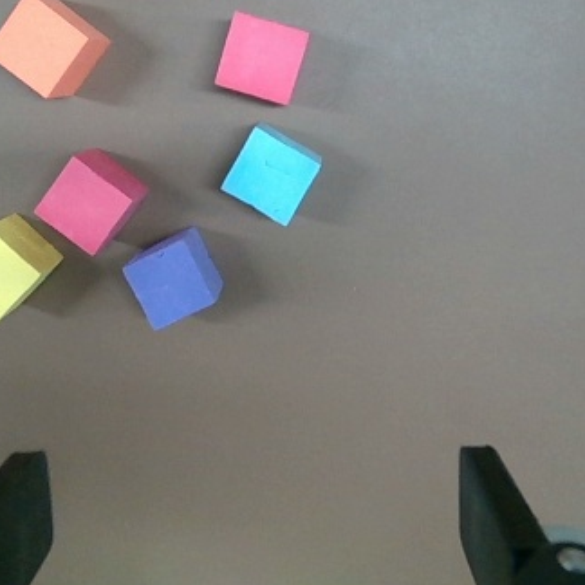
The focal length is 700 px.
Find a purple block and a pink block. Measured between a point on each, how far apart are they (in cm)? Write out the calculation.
Purple block: pixel (176, 280), depth: about 57.1 cm
Pink block: pixel (264, 55), depth: about 54.0 cm
Offset in the image plane: about 19.2 cm
Depth offset = 57.1 - 54.0 = 3.1 cm
Total distance = sqrt(offset in the image plane^2 + depth offset^2) = sqrt(19.2^2 + 3.1^2) = 19.4 cm
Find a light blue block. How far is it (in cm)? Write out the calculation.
Position in the image: (271, 174)
Opposite edges: (253, 206), (292, 139)
Size in the image = sqrt((292 - 253)^2 + (206 - 139)^2) = 78 px
Actual size: about 6.2 cm
Distance from the camera = focal length * actual size / size in the image = 700 * 6.2 / 78 = 55.6 cm
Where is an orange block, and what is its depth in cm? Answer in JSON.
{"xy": [42, 46], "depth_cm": 53.6}
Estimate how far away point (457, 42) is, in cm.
59.1
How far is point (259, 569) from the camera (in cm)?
68.5
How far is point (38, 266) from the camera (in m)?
0.583
